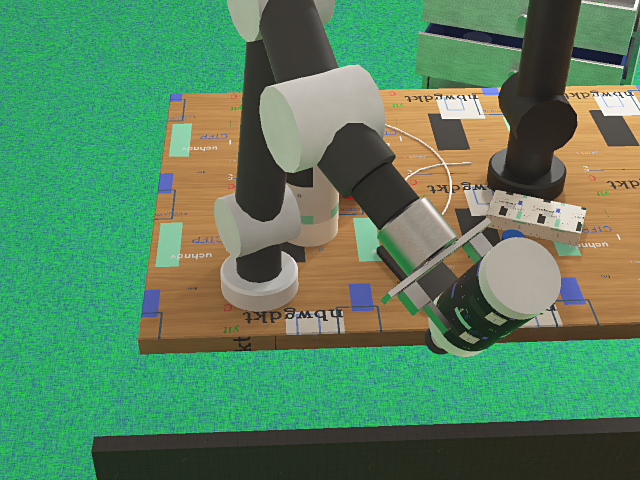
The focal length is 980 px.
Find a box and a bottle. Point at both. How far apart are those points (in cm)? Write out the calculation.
Box: at (536, 217), depth ≈ 144.1 cm
Bottle: at (495, 297), depth ≈ 76.1 cm
Gap in the image plane ≈ 19.8 cm
Depth gap = 144.1 − 76.1 = 68.0 cm
Straight-line distance = √(gap in the image plane² + depth gap²) = √(19.8² + 68.0²) = 70.8 cm
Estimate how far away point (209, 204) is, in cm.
150.1
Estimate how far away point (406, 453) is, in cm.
100.6
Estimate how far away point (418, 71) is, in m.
2.705
